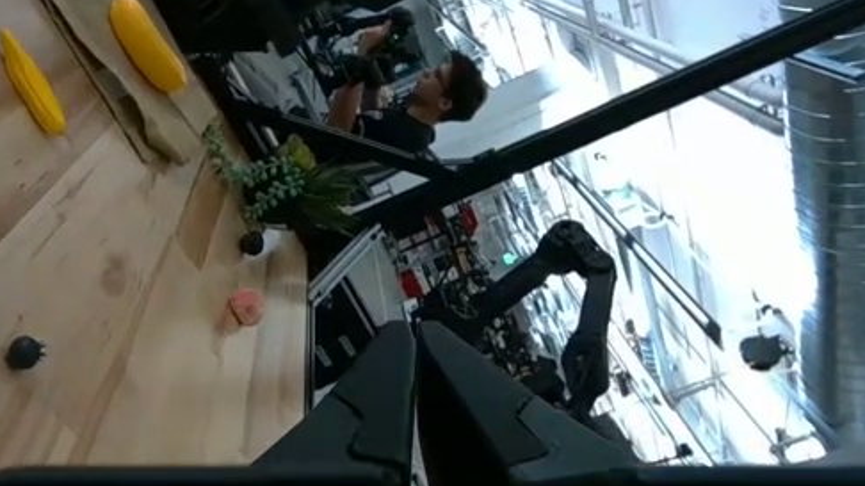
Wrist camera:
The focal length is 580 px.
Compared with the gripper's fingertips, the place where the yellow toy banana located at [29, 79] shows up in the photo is higher.
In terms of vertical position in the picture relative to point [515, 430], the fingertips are further up.
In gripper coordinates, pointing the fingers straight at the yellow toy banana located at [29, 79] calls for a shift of 216mm to the left and 35mm up.
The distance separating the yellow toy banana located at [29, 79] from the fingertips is 342mm.
